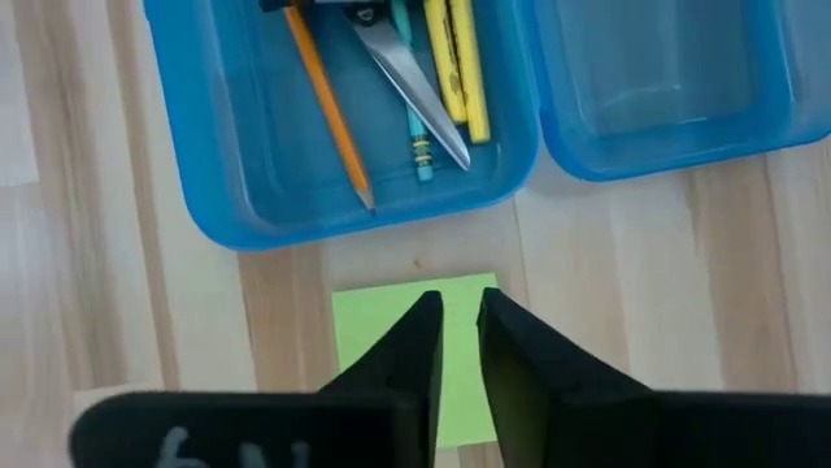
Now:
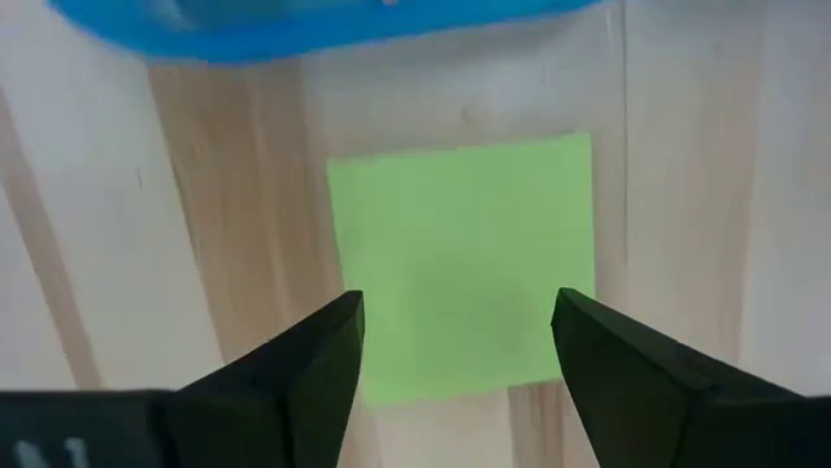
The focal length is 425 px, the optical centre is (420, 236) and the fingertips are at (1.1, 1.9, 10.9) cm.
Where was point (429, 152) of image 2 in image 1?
[395, 288]
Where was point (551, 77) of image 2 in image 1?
[472, 241]
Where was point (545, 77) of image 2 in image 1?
[469, 241]
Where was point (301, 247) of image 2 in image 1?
[315, 344]
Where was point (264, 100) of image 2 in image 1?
[298, 263]
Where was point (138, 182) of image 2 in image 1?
[224, 309]
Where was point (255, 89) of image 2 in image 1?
[294, 258]
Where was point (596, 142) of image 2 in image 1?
[505, 278]
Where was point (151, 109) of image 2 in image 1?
[236, 274]
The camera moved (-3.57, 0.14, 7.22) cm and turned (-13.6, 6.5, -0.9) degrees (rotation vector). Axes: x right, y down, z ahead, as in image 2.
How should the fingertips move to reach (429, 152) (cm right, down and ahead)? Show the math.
Same point in image 1: (395, 288)
Lens distortion: small
With the camera's turn undone = (395, 288) rotated by (13.6, -6.5, 0.9) degrees = (346, 186)
Parallax in x = 346 − 429 = -83 px
Pixels from centre = 346 − 420 = -74 px
Depth = (focal length × move right − pixels from centre × move ahead) ÷ parallax = (425 × (-3.57) − (-74) × 7.22) ÷ (-83) = (-1517.25 − (-534.28)) ÷ (-83) = -982.97 ÷ (-83) = 11.8 cm
Right of the camera = (x − centre x) × depth ÷ focal length = (429 − 420) × 11.8 ÷ 425 = 0.2 cm
Down from the camera = (y − centre y) × depth ÷ focal length = (152 − 236) × 11.8 ÷ 425 = -2.3 cm
From the fingertips = (right, down, depth) − fingertips = (0.2, -2.3, 11.8) − (1.1, 1.9, 10.9) = (-0.9, -4.2, 0.9) cm
Between the fingers? no
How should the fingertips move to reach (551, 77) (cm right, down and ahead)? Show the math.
Same point in image 1: (472, 241)
Lens distortion: small
With the camera's turn undone = (472, 241) rotated by (13.6, -6.5, 0.9) degrees = (425, 139)
Parallax in x = 425 − 551 = -126 px
Pixels from centre = 425 − 420 = 5 px
Depth = (focal length × move right − pixels from centre × move ahead) ÷ parallax = (425 × (-3.57) − 5 × 7.22) ÷ (-126) = (-1517.25 − 36.1) ÷ (-126) = -1553.35 ÷ (-126) = 12.3 cm
Right of the camera = (x − centre x) × depth ÷ focal length = (551 − 420) × 12.3 ÷ 425 = 3.8 cm
Down from the camera = (y − centre y) × depth ÷ focal length = (77 − 236) × 12.3 ÷ 425 = -4.6 cm
From the fingertips = (right, down, depth) − fingertips = (3.8, -4.6, 12.3) − (1.1, 1.9, 10.9) = (2.7, -6.5, 1.4) cm
Between the fingers? no
